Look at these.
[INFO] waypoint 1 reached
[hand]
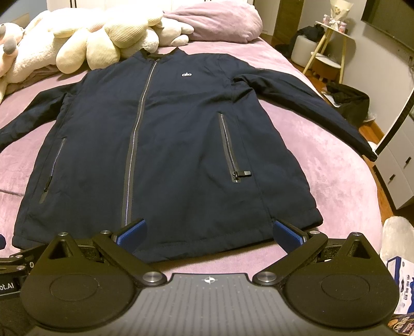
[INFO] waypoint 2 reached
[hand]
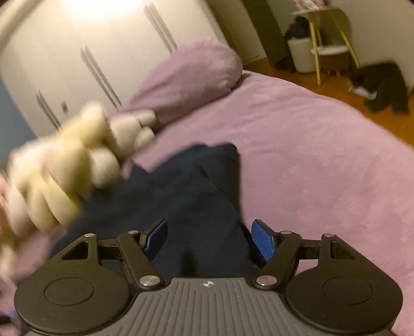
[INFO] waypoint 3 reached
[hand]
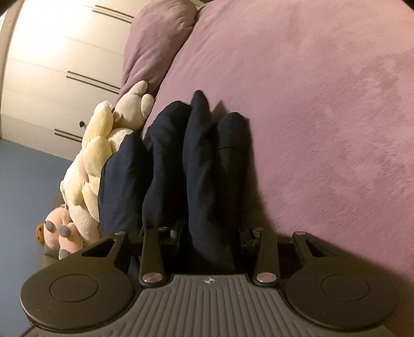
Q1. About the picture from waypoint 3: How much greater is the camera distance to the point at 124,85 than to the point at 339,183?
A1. 617 millimetres.

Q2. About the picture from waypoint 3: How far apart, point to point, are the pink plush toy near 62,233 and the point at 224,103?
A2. 1262 millimetres.

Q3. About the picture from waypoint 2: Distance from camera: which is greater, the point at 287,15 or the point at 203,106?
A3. The point at 287,15.

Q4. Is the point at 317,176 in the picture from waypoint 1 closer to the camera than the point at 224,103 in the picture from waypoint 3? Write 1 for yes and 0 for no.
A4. 0

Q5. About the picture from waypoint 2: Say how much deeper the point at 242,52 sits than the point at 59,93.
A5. 1315 millimetres.

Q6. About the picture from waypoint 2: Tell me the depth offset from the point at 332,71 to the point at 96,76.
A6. 225 millimetres.

